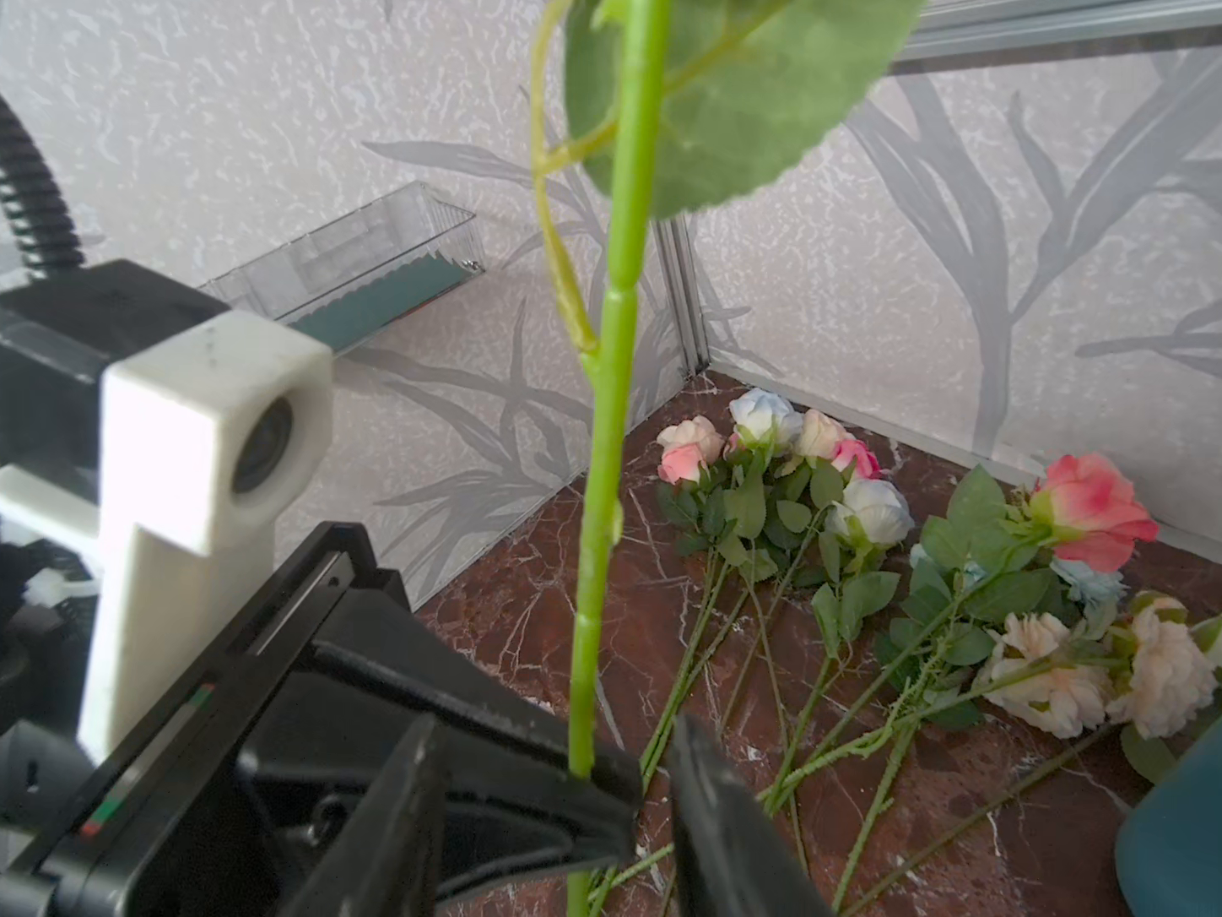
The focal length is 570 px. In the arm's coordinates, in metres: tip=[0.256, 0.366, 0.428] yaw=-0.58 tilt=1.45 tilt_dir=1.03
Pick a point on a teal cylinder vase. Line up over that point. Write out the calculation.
Teal cylinder vase: at (1197, 848)
Where the gripper would land: (606, 843)
Error right in the picture ≈ 0.226 m
Error up in the picture ≈ 0.066 m
Picture right, in the arm's axes = (cos(yaw), sin(yaw)) = (cos(-0.58), sin(-0.58)) = (0.836, -0.548)
Picture up, in the arm's axes = (-sin(yaw), cos(yaw)) = (0.548, 0.836)
Move = error right × picture right + error up × picture up = 0.226 × (0.836, -0.548) + 0.066 × (0.548, 0.836) = (0.225, -0.069) m
Target = tip + move = (0.256, 0.366) + (0.225, -0.069) = (0.481, 0.297) m
Distance to move = √(0.225² + (-0.069)²) = 0.235 m
Lined up to begin with (within 0.02 m)? 0.235 ≥ 0.02, so no
